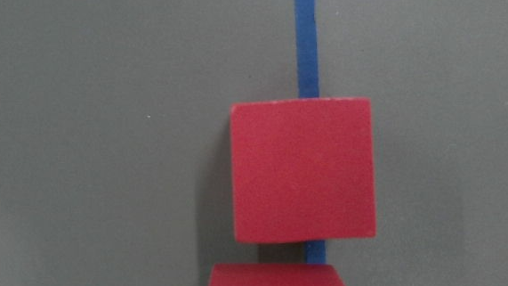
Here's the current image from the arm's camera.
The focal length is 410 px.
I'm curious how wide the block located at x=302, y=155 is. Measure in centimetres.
5.0 centimeters
